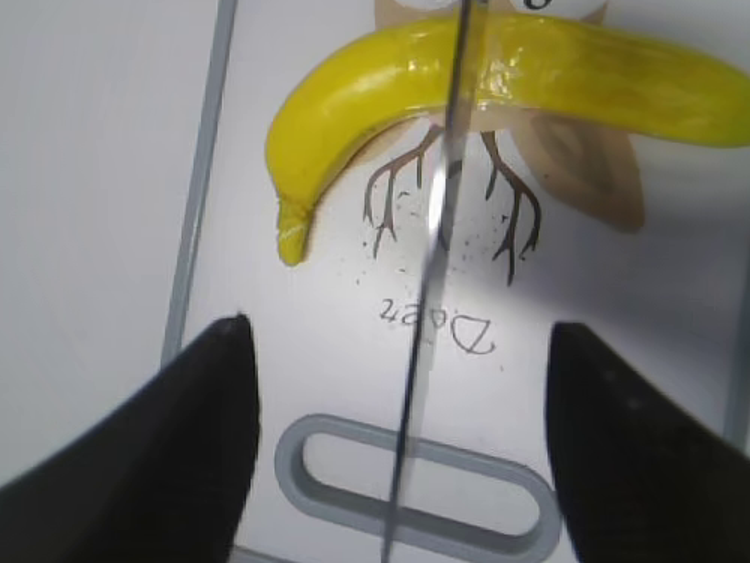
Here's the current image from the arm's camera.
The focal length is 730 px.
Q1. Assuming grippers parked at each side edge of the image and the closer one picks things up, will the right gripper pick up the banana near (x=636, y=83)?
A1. yes

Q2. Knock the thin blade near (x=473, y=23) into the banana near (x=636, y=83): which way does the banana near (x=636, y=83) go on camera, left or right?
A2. right

